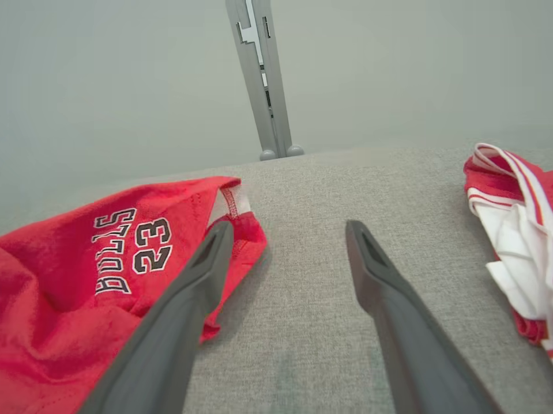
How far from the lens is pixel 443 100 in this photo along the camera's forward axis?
1.843 ft

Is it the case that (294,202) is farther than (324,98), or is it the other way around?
(324,98)

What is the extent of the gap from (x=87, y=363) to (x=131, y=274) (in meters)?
0.050

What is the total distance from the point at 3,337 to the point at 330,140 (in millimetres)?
598

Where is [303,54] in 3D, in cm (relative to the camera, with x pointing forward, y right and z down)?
(53.4, 5.1, -28.9)

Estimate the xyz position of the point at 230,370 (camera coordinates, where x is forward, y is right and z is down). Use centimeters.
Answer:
(14.9, -2.4, 8.6)

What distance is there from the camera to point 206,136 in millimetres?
645

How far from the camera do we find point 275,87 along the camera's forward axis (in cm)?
57.4

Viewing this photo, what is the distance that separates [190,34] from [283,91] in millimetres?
204

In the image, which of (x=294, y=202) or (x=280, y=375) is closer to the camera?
(x=280, y=375)

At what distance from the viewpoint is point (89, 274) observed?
0.587ft

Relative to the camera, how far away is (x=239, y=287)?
190mm

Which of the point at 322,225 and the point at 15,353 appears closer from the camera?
the point at 15,353

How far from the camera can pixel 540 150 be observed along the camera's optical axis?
0.868ft

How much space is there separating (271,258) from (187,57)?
0.505 m

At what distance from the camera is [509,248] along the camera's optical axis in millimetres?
152

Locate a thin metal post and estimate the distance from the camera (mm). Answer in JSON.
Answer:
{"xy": [261, 75], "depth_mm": 560}

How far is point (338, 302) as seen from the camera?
0.550 feet
